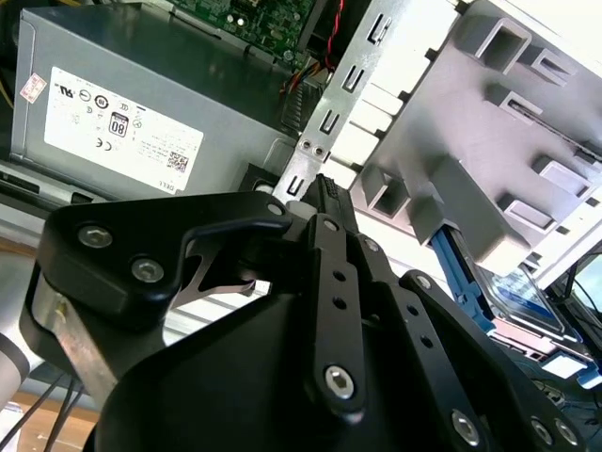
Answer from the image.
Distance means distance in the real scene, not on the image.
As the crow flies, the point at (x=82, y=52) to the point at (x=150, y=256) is 0.150m.
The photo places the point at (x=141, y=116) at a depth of 0.190m.
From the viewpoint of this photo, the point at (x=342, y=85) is 0.165m away.
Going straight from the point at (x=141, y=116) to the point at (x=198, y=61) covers 0.061m.
